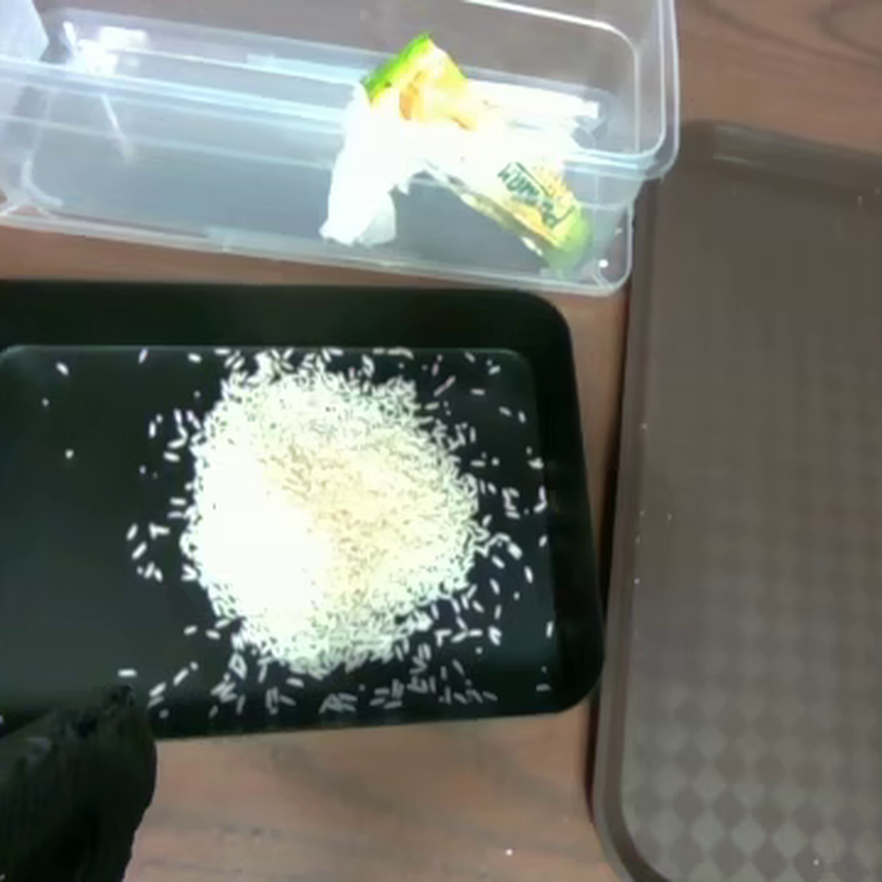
Would the hand remain short of the black tray @ <3, 608> following a 100 mm forward move along its axis? Answer yes or no.
Yes
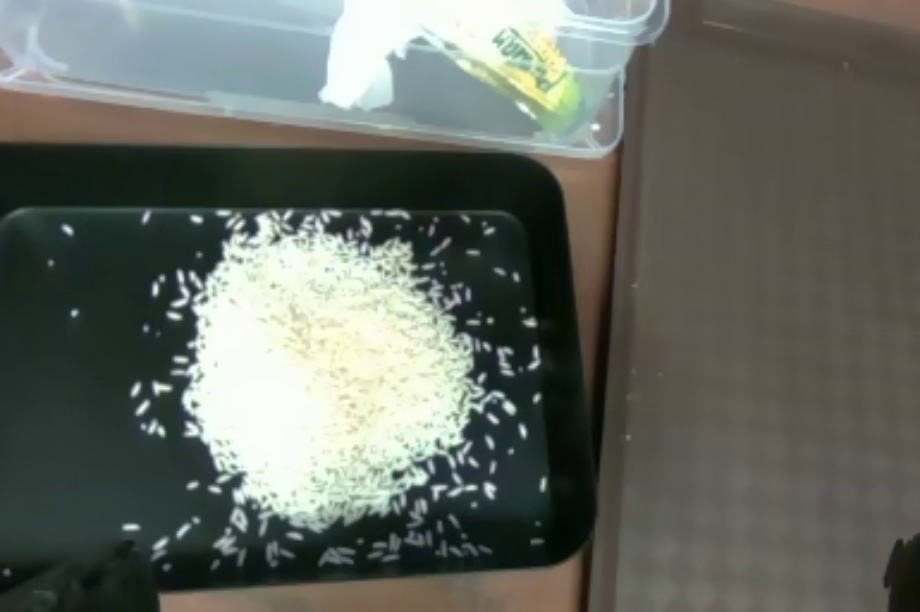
Would the hand remain short of the black tray @ <10, 460> following a 100 mm forward move along its axis? Answer yes or no.
Yes
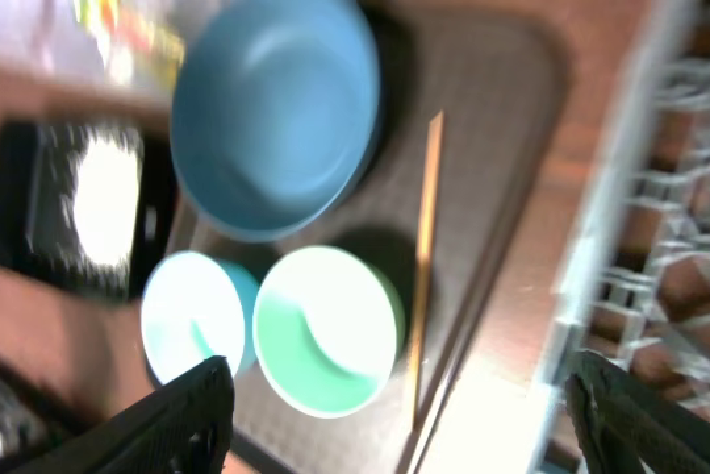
Would the hand remain short of the brown tray @ <470, 61> following a 380 mm forward move along its axis? Answer yes or no.
No
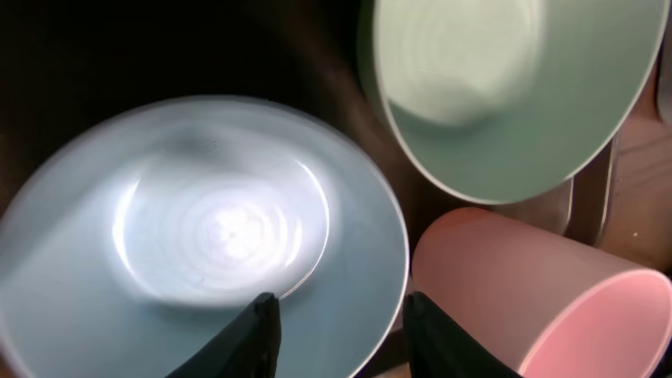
Would the hand remain short of the green bowl @ <496, 158> following a 130 mm forward move along its axis? Answer yes or no.
No
